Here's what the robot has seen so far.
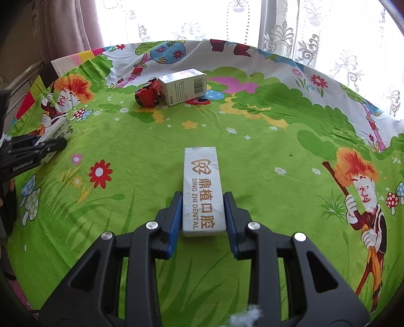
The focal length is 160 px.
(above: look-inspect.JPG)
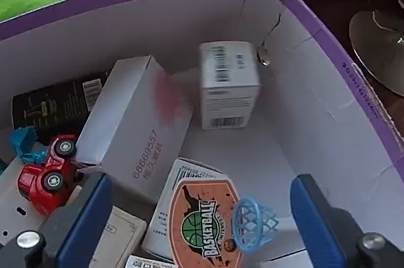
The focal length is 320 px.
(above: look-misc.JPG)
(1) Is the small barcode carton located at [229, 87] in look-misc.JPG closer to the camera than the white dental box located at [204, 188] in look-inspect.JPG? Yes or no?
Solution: no
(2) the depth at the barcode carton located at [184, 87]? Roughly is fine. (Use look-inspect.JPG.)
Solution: 22 cm
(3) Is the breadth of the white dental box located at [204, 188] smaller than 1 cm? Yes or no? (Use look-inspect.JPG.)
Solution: no
